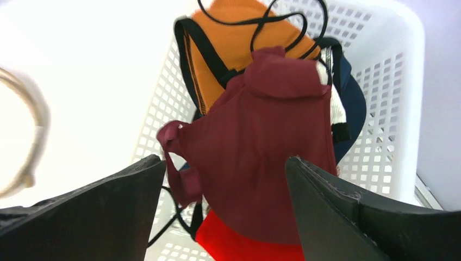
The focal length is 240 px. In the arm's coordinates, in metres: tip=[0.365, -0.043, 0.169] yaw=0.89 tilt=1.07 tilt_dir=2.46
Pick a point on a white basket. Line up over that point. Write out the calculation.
White basket: at (377, 28)
Going straight down, the gripper lands at: (224, 161)
Offset right in the image: about 0.172 m
Offset up in the image: about 0.155 m
Image right, in the arm's axes = (cos(yaw), sin(yaw)) = (cos(0.89), sin(0.89)) = (0.629, 0.777)
Image up, in the arm's axes = (-sin(yaw), cos(yaw)) = (-0.777, 0.629)
Move = offset right * image right + offset up * image up = 0.172 * (0.629, 0.777) + 0.155 * (-0.777, 0.629) = (-0.012, 0.231) m
New position = tip + move = (0.365, -0.043) + (-0.012, 0.231) = (0.353, 0.188) m
Distance to move = sqrt((-0.012)^2 + 0.231^2) = 0.231 m
Lined up before moving (within 0.02 m)? 0.231 >= 0.02, so no
